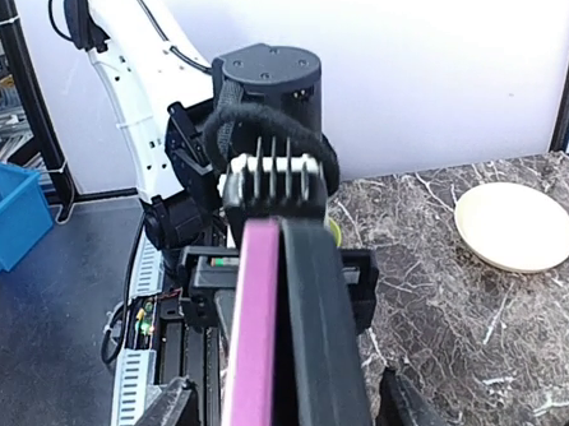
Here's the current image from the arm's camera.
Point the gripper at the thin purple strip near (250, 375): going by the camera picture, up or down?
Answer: up
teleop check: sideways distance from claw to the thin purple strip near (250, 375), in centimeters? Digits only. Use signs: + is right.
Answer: -0.7
